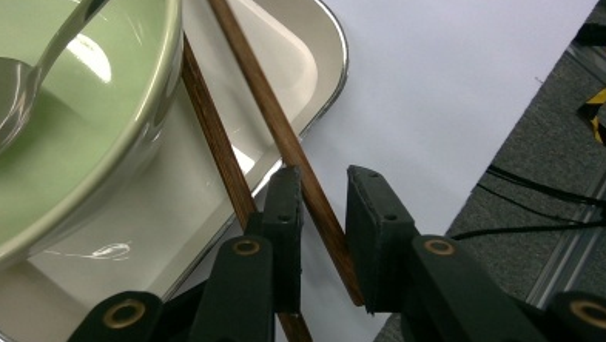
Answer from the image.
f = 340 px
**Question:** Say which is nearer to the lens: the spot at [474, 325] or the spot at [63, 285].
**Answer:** the spot at [474, 325]

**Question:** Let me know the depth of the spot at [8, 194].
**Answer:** approx. 0.103 m

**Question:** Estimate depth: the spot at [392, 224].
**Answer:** approx. 0.072 m

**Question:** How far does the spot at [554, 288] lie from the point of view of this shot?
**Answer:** approx. 0.812 m

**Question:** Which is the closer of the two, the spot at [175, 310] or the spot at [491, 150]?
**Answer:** the spot at [175, 310]

